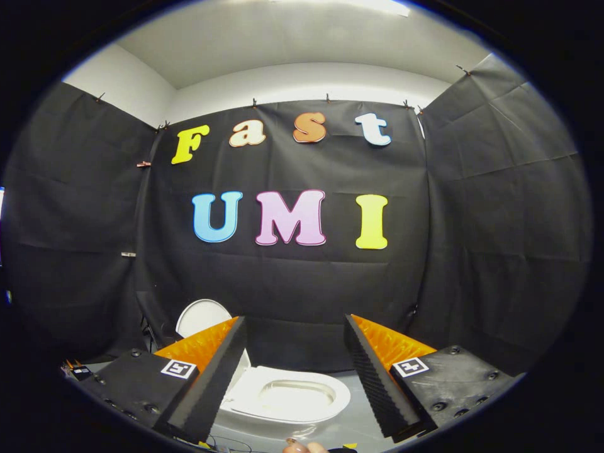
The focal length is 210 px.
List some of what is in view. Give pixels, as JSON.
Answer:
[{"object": "grey floor", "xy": [358, 428]}, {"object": "white toilet", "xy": [286, 397]}]

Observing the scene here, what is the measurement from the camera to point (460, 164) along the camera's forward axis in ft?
2.475

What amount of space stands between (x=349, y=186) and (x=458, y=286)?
776 mm

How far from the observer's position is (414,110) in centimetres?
106.5

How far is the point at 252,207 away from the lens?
1.028 metres

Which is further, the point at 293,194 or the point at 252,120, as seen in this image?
the point at 252,120

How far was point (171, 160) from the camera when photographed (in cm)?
116.6

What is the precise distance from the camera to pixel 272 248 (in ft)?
3.214

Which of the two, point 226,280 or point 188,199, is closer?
point 226,280

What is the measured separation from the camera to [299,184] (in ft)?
3.352

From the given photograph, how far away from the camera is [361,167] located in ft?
3.312

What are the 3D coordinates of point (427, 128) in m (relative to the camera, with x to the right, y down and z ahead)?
(0.791, -0.717, 0.977)

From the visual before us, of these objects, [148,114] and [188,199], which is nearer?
[188,199]

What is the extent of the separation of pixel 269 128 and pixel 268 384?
148.9 cm

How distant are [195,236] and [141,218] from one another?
0.516 metres

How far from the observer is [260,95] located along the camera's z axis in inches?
49.21

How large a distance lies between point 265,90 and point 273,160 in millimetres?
854

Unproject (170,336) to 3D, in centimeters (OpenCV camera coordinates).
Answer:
(-89.8, 85.1, 99.8)
